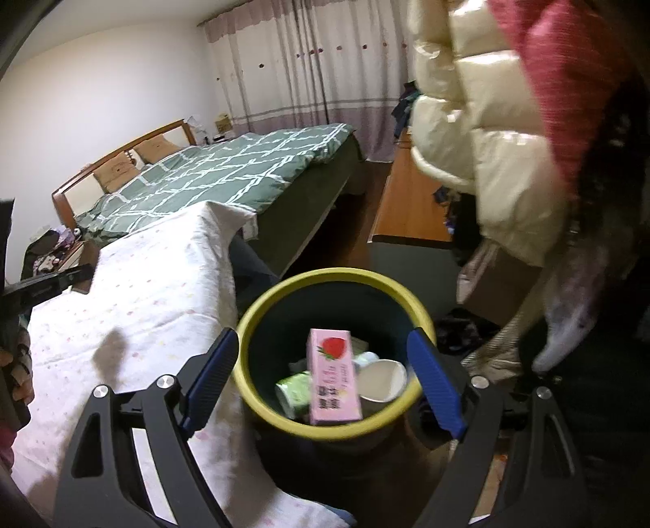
Between the pink strawberry milk carton at [333, 376] and the wooden desk at [410, 207], the one that comes first in depth is the pink strawberry milk carton.
The estimated depth of the green can at [293, 388] from the camera is 0.29 m.
Measured from the camera, the white paper cup at [382, 380] is 0.29 m away.
The cream puffer jacket at [479, 134] has a depth from the camera of 0.19 m.
From the lens, the bin at [260, 313] is about 0.33 m away.
The real-world distance between the pink strawberry milk carton at [333, 376] and the cream puffer jacket at [479, 134] is approximately 0.31 m.
